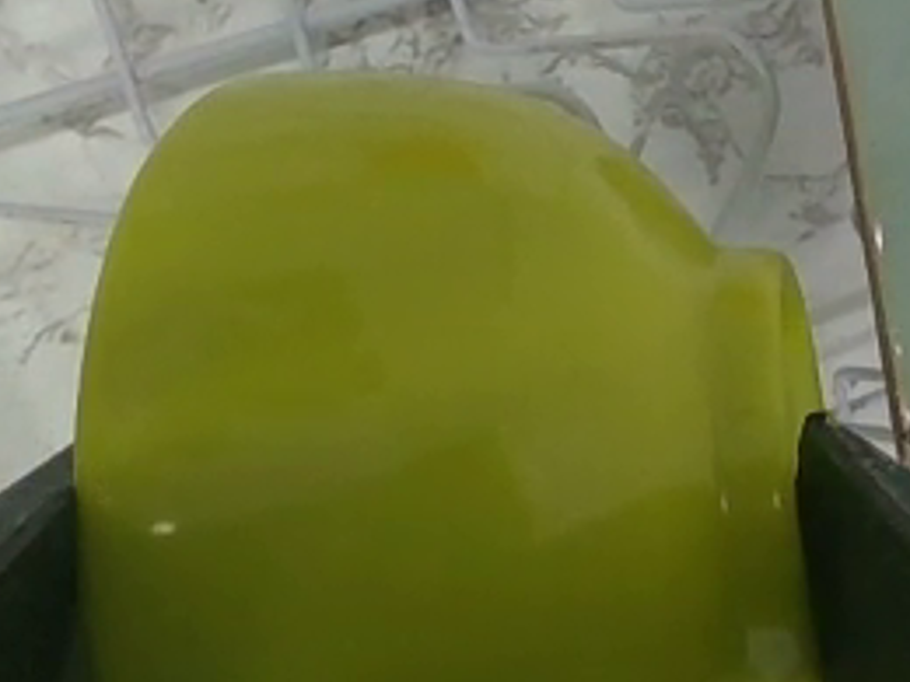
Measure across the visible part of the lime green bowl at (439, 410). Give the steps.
Physical size: about 6.7 cm
Edges: (82, 543), (796, 543)
Size in pixels = 796 - 82 = 714 px
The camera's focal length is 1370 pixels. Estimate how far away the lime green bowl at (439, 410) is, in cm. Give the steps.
Distance = focal length * physical size / size in pixels = 1370 * 6.7 / 714 = 12.9 cm
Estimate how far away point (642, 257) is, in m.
0.140
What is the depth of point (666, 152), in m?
0.290
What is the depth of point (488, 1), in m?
0.274
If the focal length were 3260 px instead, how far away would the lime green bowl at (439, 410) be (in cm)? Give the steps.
Distance = focal length * physical size / size in pixels = 3260 * 6.7 / 714 = 30.6 cm
